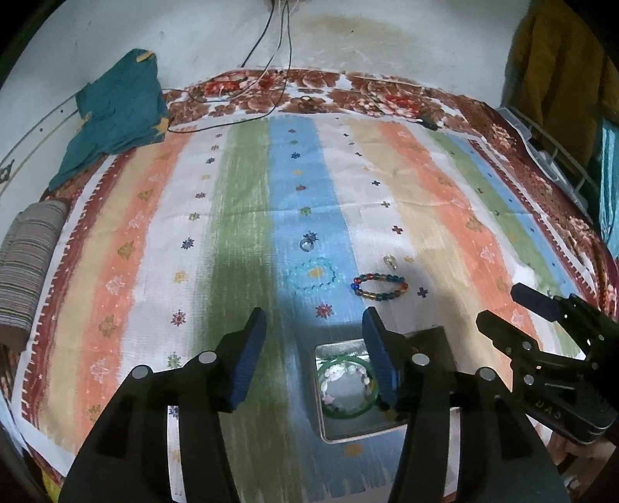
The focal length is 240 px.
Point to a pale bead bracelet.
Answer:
(334,373)

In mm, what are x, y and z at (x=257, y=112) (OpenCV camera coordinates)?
(-175, -441, 626)

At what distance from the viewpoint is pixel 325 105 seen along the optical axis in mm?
675

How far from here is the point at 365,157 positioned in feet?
1.658

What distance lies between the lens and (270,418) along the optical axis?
20.5cm

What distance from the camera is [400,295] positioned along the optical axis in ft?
1.021

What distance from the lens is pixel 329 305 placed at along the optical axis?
0.298 meters

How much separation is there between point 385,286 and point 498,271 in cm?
25.2

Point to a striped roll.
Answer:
(27, 263)

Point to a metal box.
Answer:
[324,432]

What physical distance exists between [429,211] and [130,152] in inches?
31.26

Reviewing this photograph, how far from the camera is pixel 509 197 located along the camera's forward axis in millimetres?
515

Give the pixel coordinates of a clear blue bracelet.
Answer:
(314,277)

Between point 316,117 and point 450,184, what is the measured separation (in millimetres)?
427

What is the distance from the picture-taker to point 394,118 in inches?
26.76

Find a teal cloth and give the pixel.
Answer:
(116, 112)

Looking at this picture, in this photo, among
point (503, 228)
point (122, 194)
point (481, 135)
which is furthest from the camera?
point (481, 135)

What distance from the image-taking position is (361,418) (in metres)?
0.213

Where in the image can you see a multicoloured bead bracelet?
[379, 287]

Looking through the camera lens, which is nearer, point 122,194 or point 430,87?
point 122,194

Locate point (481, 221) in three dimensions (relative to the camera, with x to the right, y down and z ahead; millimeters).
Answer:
(365, -74, 422)

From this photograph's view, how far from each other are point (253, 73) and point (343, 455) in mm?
1109

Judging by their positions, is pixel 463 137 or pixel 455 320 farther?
pixel 463 137
